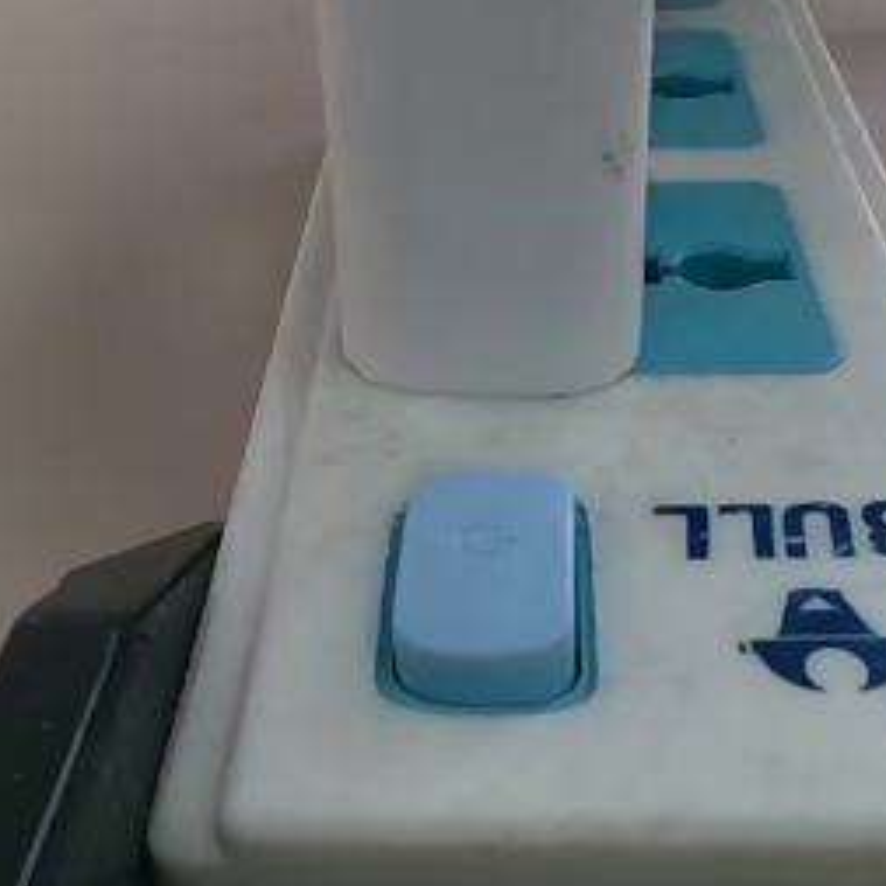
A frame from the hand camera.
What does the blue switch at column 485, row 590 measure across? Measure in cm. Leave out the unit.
1.2
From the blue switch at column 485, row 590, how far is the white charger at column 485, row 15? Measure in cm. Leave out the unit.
3.6
